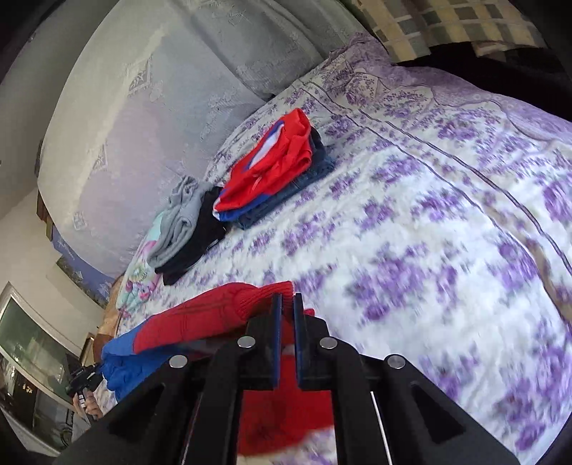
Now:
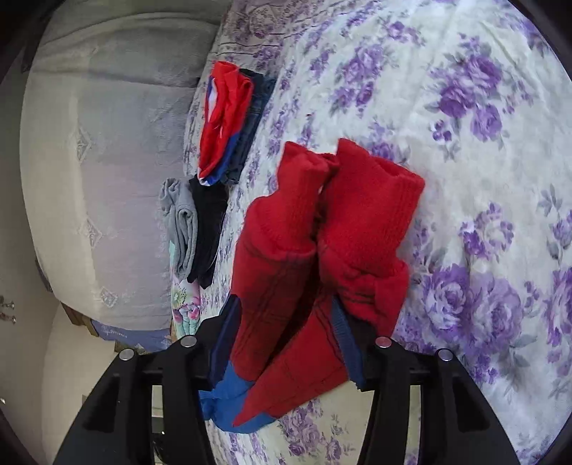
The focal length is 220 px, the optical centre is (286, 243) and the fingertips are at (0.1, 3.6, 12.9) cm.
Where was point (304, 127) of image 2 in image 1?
[320, 267]
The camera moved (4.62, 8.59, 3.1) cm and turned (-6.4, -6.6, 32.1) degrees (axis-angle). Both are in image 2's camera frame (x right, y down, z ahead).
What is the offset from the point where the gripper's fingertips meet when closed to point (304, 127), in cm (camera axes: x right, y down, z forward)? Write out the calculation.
Match in image 1: (320, 267)
Lens distortion: too large to triangulate
Estimated depth: about 19.3 cm
Right of the camera: about 1.7 cm
Down from the camera: about -11.3 cm
From the fingertips = (right, down, depth) - fingertips = (1.7, -11.3, 19.3) - (0.1, 3.6, 12.9) = (1.6, -14.9, 6.4) cm
If I closed now, would that point be between the fingertips? no
